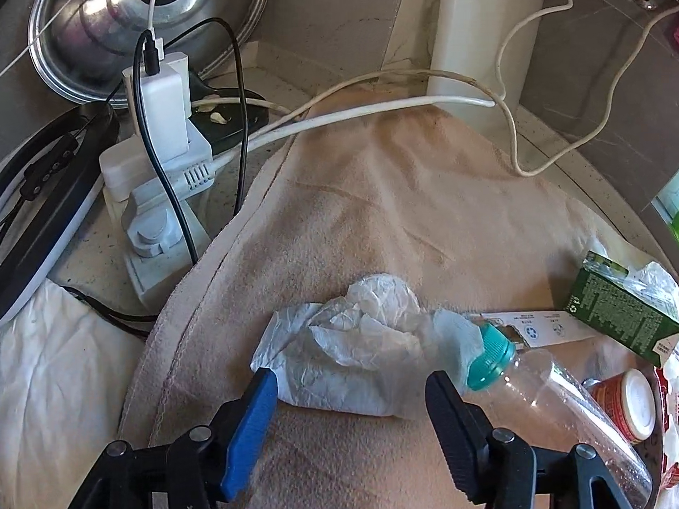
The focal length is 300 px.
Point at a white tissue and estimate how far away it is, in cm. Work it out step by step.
Location: (365, 350)
Opposite edges: (359, 414), (377, 275)
Span in the image = sqrt((377 - 359)^2 + (414 - 275)^2) = 140 px
Physical span: about 7.4 cm
Depth = focal length * physical span / span in the image = 300 * 7.4 / 140 = 15.9 cm
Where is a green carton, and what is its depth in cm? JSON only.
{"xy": [593, 297], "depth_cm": 17.0}
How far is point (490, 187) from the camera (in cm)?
26.0
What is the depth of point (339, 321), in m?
0.152
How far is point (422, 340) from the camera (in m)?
0.148
